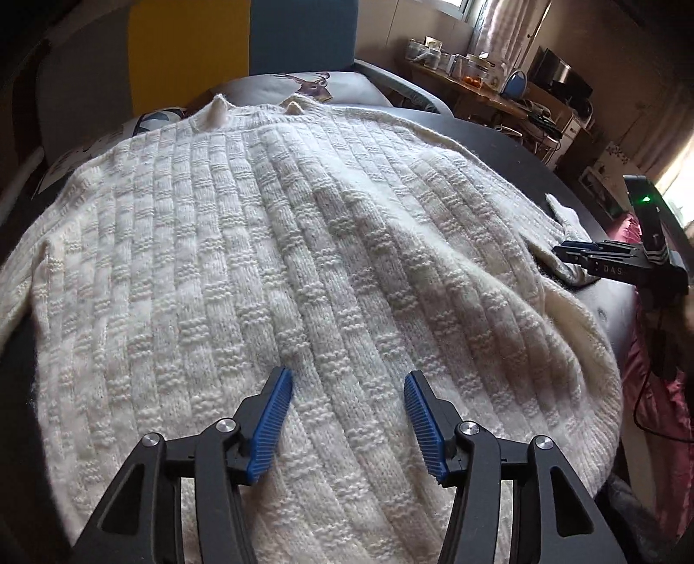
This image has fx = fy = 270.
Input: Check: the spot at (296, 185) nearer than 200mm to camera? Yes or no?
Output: yes
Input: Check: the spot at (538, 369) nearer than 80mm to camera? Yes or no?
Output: no
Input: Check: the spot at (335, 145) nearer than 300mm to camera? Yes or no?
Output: yes
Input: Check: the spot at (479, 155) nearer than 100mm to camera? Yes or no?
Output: no
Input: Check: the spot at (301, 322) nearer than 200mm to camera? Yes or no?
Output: yes
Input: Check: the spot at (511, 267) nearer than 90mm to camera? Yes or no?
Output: no
